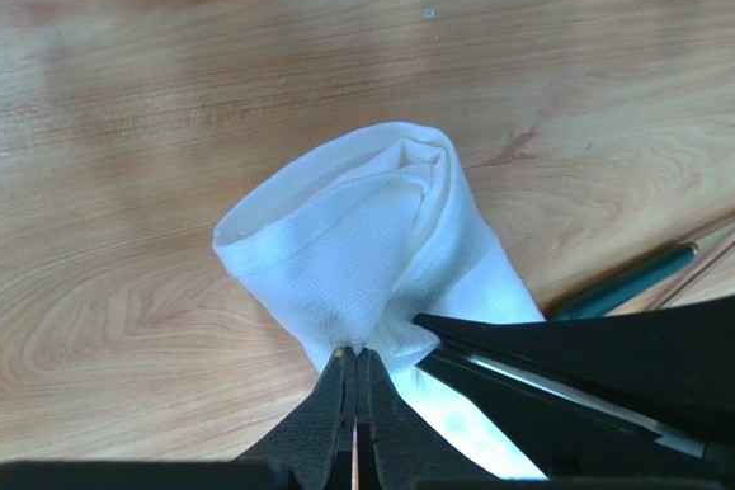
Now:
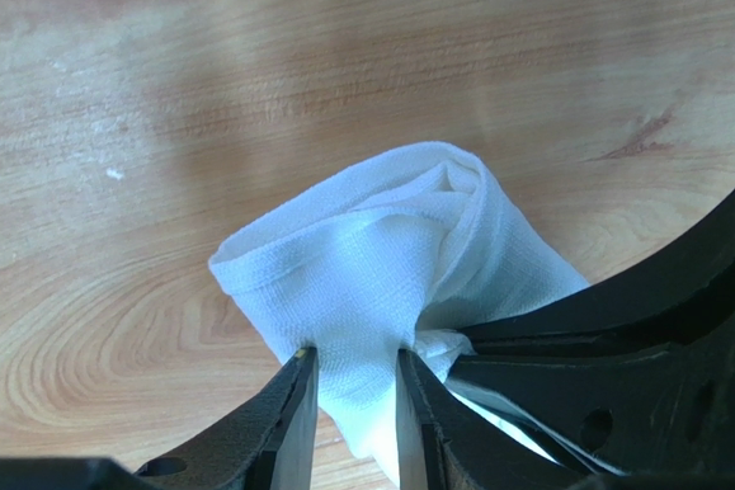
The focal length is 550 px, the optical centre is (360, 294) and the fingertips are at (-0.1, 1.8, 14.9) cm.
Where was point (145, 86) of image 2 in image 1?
[74, 91]
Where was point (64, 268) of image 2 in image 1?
out of view
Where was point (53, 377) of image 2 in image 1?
out of view
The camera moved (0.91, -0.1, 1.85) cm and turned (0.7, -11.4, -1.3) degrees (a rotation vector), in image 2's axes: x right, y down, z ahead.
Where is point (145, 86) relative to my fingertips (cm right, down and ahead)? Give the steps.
Same point in image 1: (74, 91)
Lens distortion: small
With the camera's turn undone = (74, 91) rotated by (-0.7, 11.4, 1.3) degrees = (206, 109)
Parallax in x = 206 − 145 = 61 px
Pixels from centre = 206 − 360 = -154 px
Depth = (focal length × move right − pixels from centre × move ahead) ÷ parallax = (550 × 0.91 − (-154) × 1.85) ÷ 61 = (500.5 − (-284.9)) ÷ 61 = 785.4 ÷ 61 = 12.9 cm
Right of the camera = (x − centre x) × depth ÷ focal length = (145 − 360) × 12.9 ÷ 550 = -5.0 cm
Down from the camera = (y − centre y) × depth ÷ focal length = (86 − 294) × 12.9 ÷ 550 = -4.9 cm
Offset = (right, down, depth) − fingertips = (-5.0, -4.9, 12.9) − (-0.1, 1.8, 14.9) = (-4.9, -6.7, -2.0) cm
Between the fingers? no
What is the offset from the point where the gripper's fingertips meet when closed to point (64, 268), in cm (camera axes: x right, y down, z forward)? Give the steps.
Same point in image 1: out of view, so can't triangulate
Estimated depth ≈ 14.4 cm
Right of the camera = (x − centre x) × depth ÷ focal length = (64 − 360) × 14.4 ÷ 550 = -7.7 cm
Down from the camera = (y − centre y) × depth ÷ focal length = (268 − 294) × 14.4 ÷ 550 = -0.7 cm
Offset = (right, down, depth) − fingertips = (-7.7, -0.7, 14.4) − (-0.1, 1.8, 14.9) = (-7.6, -2.5, -0.5) cm
Between the fingers? no
